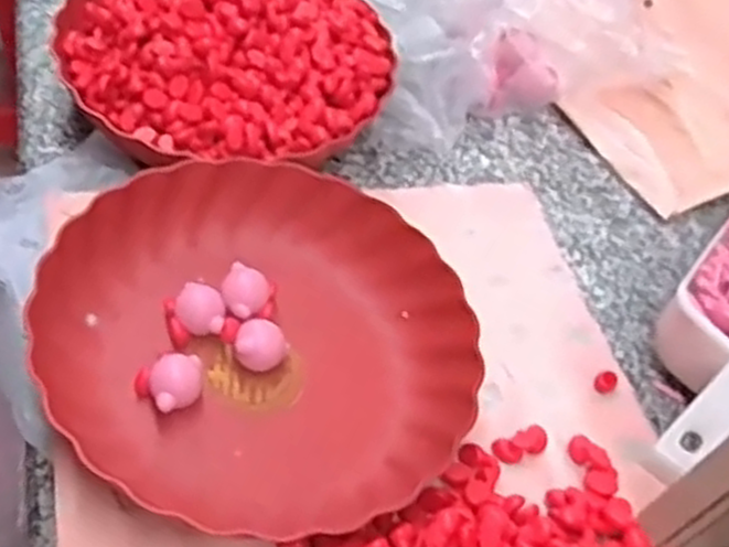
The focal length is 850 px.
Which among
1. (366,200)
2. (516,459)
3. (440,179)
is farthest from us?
(440,179)

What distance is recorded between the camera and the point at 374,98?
60.0 centimetres

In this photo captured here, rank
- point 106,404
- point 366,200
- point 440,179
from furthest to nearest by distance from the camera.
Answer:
1. point 440,179
2. point 366,200
3. point 106,404

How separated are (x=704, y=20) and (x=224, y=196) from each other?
48.9 centimetres

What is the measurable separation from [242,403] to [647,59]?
43.9cm

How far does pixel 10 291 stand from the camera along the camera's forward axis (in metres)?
0.477

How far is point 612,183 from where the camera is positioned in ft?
2.205

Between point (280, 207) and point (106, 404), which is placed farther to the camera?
point (280, 207)

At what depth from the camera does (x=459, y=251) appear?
0.589 metres

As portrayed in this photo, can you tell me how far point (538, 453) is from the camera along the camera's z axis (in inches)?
19.58

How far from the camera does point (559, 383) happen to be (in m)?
0.539

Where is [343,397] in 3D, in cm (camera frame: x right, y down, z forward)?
(-1.5, 7.7, 52.3)

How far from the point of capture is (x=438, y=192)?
24.57 inches

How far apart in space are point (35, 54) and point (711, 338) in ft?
1.647

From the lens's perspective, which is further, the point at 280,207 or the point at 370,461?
the point at 280,207

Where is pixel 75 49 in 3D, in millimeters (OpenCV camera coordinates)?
(-203, -156, 574)

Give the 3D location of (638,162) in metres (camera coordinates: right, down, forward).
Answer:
(0.198, -0.081, 0.668)

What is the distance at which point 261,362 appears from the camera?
47.1 cm

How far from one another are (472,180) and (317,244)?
15.1cm

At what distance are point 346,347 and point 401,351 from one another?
0.127 feet

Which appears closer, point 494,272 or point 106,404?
point 106,404

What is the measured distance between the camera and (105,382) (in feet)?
1.493

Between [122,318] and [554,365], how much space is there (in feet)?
0.883
